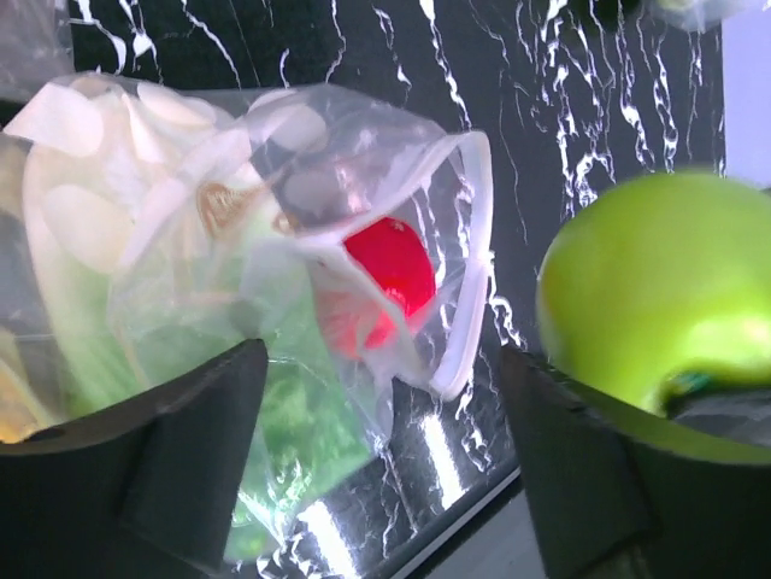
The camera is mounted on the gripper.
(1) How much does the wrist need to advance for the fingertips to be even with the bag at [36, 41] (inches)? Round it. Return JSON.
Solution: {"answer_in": 5}
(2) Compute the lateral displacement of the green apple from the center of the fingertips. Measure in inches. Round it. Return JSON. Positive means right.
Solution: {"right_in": 3}
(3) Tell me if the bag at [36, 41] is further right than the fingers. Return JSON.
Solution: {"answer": false}
